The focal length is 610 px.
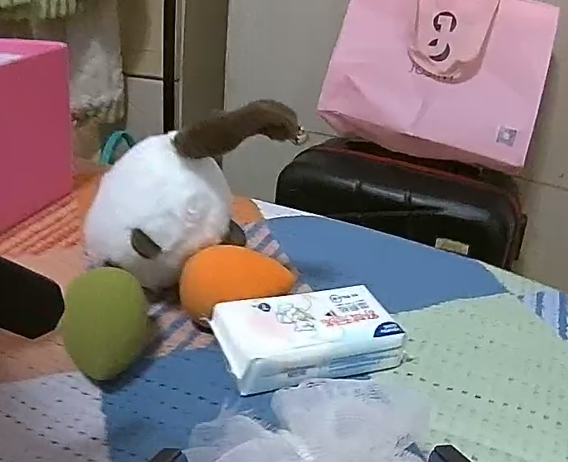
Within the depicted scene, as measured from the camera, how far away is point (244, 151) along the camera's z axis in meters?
1.154

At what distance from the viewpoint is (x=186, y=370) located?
0.867 feet

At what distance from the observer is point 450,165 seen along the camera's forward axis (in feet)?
2.951

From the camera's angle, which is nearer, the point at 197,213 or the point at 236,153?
the point at 197,213

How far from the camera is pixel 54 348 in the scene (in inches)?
10.72

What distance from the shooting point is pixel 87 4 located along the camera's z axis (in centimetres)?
117.9

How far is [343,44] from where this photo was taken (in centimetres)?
89.5

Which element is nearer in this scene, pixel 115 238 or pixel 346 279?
pixel 115 238

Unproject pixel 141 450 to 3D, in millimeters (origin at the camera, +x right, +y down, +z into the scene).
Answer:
(-55, 82, 219)

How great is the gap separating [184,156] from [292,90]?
2.661 ft

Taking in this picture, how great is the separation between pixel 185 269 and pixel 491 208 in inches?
24.59

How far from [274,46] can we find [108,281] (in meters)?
0.866

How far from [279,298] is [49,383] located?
0.363ft

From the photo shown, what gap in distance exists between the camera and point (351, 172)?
2.903ft

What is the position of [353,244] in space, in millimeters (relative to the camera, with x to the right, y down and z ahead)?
(44, 8, 385)

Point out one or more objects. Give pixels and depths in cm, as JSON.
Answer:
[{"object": "patchwork cloth", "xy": [498, 378], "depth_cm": 27.4}]

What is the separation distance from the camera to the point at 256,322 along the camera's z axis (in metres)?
0.260
